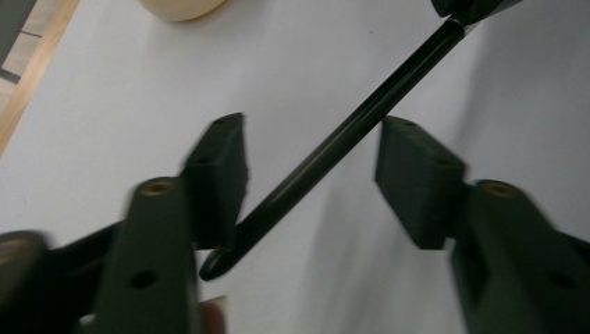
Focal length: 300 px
If I'm looking through this camera, how far away is pixel (575, 244)? Answer in cm. about 6.3 cm
In this image, is the thin black rod at (348, 137) over 10 cm away from the camera? True or false? false
Camera distance of pixel (34, 171)? Answer in cm. about 25.1 cm
